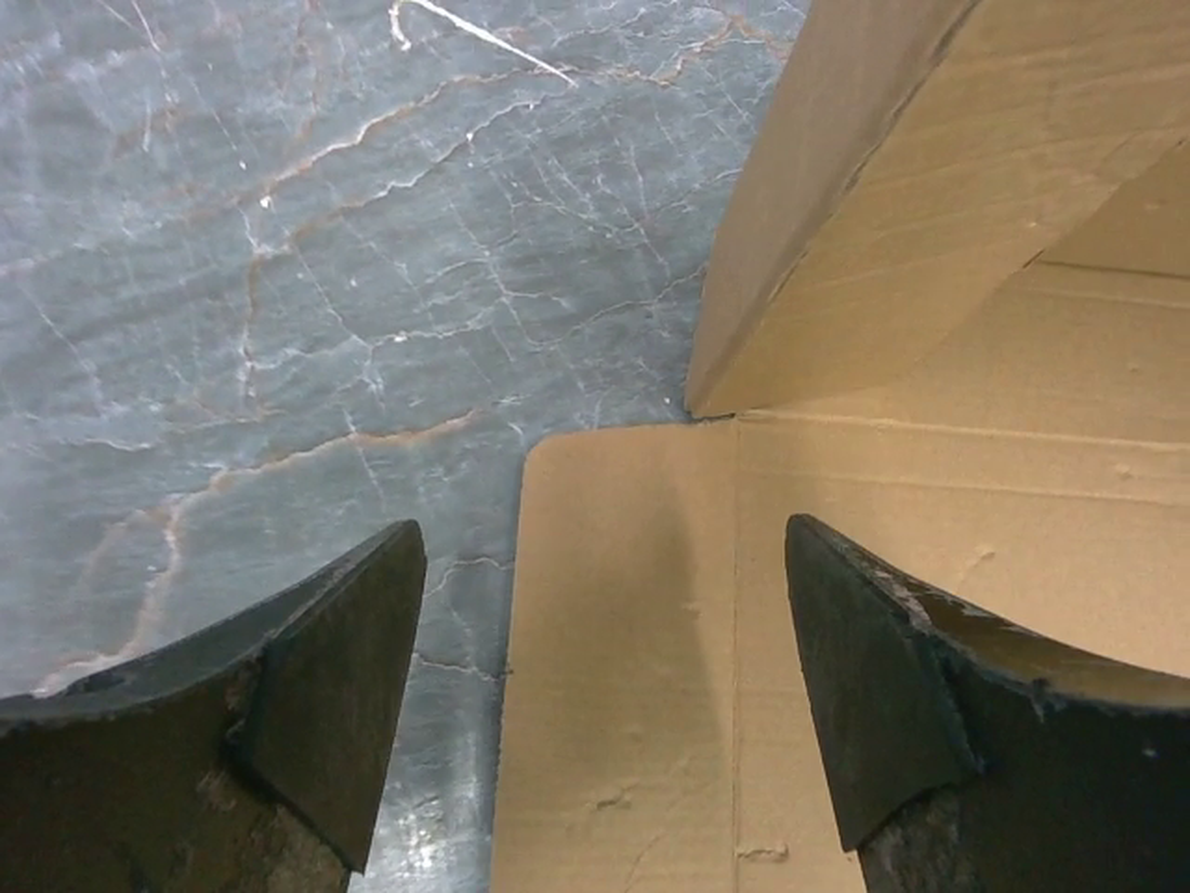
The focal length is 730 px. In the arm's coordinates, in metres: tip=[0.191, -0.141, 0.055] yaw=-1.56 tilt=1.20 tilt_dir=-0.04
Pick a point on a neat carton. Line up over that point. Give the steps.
Neat carton: at (1038, 283)
Spot straight below the gripper: (578, 568)
Error right in the picture ≈ 0.142 m
Error up in the picture ≈ 0.088 m
Picture right, in the arm's axes = (cos(yaw), sin(yaw)) = (cos(-1.56), sin(-1.56)) = (0.011, -1.000)
Picture up, in the arm's axes = (-sin(yaw), cos(yaw)) = (1.000, 0.011)
Move = error right × picture right + error up × picture up = 0.142 × (0.011, -1.000) + 0.088 × (1.000, 0.011) = (0.090, -0.141) m
Goal = tip + move = (0.191, -0.141) + (0.090, -0.141) = (0.281, -0.282) m
Distance to move = √(0.090² + (-0.141)²) = 0.167 m
Lined up before moving (within 0.02 m)? 0.167 ≥ 0.02, so no
